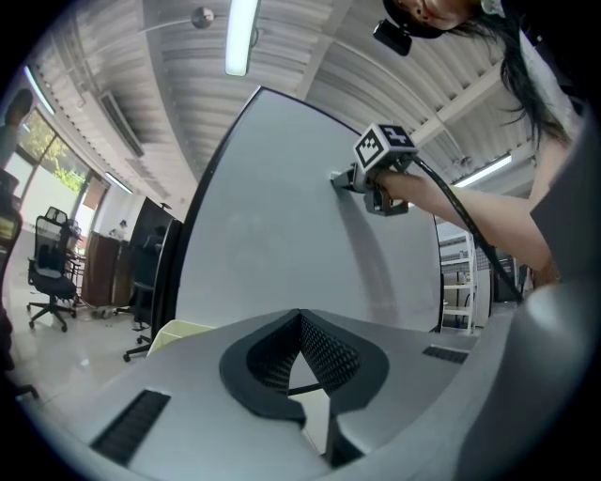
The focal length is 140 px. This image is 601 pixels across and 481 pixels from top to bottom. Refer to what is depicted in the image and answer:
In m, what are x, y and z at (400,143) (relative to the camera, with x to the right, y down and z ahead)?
(0.148, -0.142, 0.160)

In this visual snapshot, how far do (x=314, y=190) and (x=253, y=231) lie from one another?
18.1 cm

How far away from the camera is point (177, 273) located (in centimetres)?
17.4

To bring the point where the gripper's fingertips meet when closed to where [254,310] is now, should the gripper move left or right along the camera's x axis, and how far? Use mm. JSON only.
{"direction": "left", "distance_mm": 87}

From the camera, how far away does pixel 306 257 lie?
0.289 meters

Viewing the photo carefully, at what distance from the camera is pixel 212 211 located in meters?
0.226

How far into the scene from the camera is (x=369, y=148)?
191 mm

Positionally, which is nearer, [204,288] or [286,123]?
[204,288]

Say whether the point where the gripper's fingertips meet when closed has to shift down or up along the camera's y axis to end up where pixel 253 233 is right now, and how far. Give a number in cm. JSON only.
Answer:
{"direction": "up", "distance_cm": 6.3}

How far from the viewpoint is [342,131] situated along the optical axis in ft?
1.522

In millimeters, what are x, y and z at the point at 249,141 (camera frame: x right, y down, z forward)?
(-123, -234, 290)

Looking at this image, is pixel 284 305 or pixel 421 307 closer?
pixel 284 305

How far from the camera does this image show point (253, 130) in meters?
0.302

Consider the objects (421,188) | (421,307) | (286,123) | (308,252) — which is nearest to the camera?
(421,188)

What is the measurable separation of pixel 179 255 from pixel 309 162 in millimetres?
357

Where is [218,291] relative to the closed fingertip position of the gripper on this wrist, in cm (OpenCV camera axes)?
(-14.3, 3.3, 9.5)

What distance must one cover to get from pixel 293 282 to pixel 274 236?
96mm

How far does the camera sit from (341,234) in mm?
343

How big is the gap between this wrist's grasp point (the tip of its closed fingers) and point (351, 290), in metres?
0.253

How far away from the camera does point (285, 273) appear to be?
0.264 meters

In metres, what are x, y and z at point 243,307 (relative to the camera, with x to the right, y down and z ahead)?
(-0.097, 0.117, 0.218)

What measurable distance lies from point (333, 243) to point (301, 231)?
0.085 m

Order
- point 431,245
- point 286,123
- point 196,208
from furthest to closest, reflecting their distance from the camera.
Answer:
point 431,245, point 286,123, point 196,208

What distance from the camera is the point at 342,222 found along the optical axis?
353 mm

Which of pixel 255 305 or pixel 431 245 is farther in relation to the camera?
pixel 431 245

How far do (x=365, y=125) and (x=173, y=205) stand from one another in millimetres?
4291

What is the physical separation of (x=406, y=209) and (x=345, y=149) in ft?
1.104
